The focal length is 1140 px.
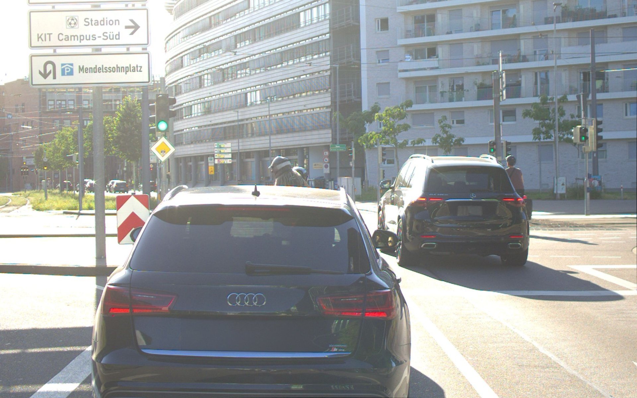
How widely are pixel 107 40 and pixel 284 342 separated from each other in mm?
13425

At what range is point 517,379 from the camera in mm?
8646

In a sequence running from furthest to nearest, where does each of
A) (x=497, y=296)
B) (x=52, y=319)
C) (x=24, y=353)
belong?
(x=497, y=296) → (x=52, y=319) → (x=24, y=353)

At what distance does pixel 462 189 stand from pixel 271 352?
1133cm

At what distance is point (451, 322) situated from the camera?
1175cm

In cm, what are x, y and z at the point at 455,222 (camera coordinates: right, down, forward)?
(206, 41, 1682)

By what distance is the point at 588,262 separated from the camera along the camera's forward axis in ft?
62.0

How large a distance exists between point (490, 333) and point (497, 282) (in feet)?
15.8

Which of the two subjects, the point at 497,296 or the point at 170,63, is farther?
the point at 170,63

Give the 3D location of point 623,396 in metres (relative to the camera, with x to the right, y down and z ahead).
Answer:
(2.19, 1.43, 8.10)

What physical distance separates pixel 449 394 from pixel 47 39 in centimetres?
1242

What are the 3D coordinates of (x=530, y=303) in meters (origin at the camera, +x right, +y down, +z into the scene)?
(2.50, 1.27, 13.31)

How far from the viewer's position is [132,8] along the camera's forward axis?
18.7 m

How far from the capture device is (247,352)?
599cm

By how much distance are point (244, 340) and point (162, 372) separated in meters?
0.46

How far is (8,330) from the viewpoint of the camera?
1128 centimetres

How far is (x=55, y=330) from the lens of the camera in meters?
11.2

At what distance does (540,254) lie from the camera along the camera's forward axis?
67.1 feet

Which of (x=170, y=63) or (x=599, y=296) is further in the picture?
(x=170, y=63)

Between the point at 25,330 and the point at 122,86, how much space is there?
25.8 feet

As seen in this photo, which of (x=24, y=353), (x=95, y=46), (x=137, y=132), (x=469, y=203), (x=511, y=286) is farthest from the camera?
(x=137, y=132)

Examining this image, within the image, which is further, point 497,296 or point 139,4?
point 139,4

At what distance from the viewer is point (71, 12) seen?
1848 centimetres
